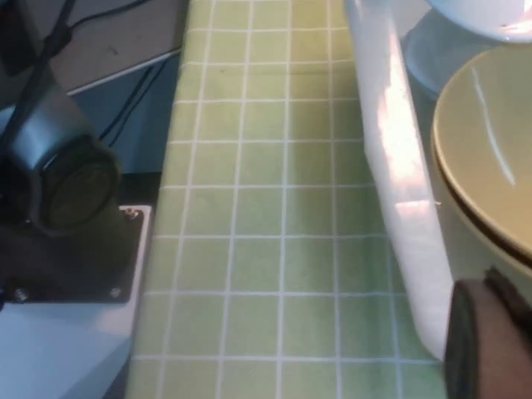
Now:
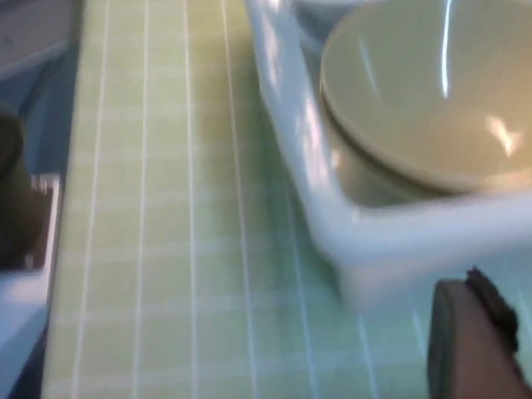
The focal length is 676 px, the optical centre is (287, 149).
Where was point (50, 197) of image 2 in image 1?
[140, 226]
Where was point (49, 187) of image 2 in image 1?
[140, 211]
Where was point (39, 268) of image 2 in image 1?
[125, 301]
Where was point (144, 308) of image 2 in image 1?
[227, 360]
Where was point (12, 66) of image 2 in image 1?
[114, 77]
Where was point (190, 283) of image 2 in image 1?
[276, 337]
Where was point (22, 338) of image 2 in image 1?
[105, 369]
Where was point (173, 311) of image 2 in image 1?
[257, 366]
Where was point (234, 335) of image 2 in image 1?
out of view
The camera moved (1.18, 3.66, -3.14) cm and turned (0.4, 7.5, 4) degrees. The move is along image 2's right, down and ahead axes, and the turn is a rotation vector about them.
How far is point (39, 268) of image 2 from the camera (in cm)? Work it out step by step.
Same point in image 1: (125, 301)
Lens distortion: small
Corrected for the turn = (125, 301) rotated by (-0.4, -7.5, -4) degrees = (39, 327)
Shift in y = 327 - 268 = 59 px
Pixels from centre = 327 - 149 = 178 px
Depth = (focal length * move down - pixels from centre * move ahead) / shift = (676 * 3.66 - 178 * (-3.14)) / 59 = (2474.16 - (-558.92)) / 59 = 3033.08 / 59 = 51.4 cm
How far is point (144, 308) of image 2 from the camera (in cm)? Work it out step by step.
Same point in image 1: (227, 360)
Lens distortion: small
Corrected for the turn = (227, 360) rotated by (-0.4, -7.5, -4) degrees = (152, 376)
Shift in y = 376 - 308 = 68 px
Pixels from centre = 376 - 149 = 227 px
Depth = (focal length * move down - pixels from centre * move ahead) / shift = (676 * 3.66 - 227 * (-3.14)) / 68 = (2474.16 - (-712.78)) / 68 = 3186.94 / 68 = 46.9 cm
